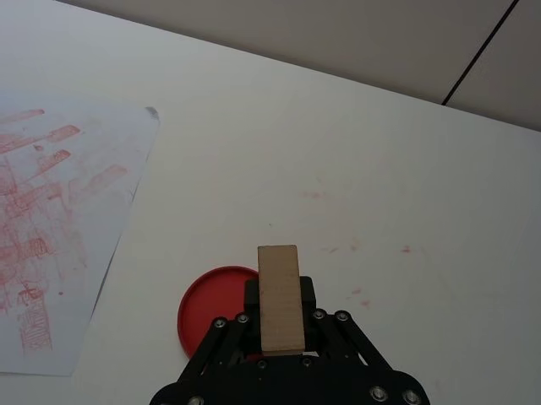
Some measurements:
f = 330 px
1. Please compute the straight-line distance between the spot at <505, 380> and the spot at <326, 280>. Give it in millimetres.
132
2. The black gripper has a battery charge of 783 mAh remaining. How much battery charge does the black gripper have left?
The black gripper has 783 mAh of battery charge left.
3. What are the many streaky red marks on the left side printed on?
A sheet of white paper
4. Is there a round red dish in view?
Yes, there is a round red dish partly behind the gripper.
5. How far from the camera would you say the spot at <326, 280> is, in millimetres?
227
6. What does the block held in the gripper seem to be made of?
The block seems to be made of wood.
7. Tell me the distance between the camera and the white counter at pixel <355, 151>. Give it in millimetres.
307
8. How far would I have to move to get from the white counter at pixel <355, 151> to the spot at <500, 362> in a straight line, in millimetres?
193
